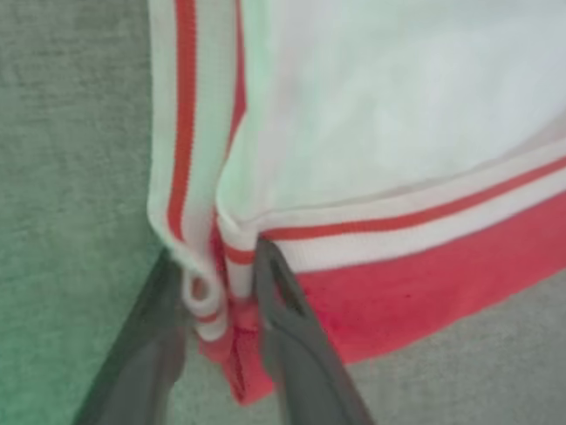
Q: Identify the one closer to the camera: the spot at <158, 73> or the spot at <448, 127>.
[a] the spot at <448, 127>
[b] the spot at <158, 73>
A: b
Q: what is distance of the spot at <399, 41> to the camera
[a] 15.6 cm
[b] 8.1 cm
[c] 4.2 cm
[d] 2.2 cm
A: b
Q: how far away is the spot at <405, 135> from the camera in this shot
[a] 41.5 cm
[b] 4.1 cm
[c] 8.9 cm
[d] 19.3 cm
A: c
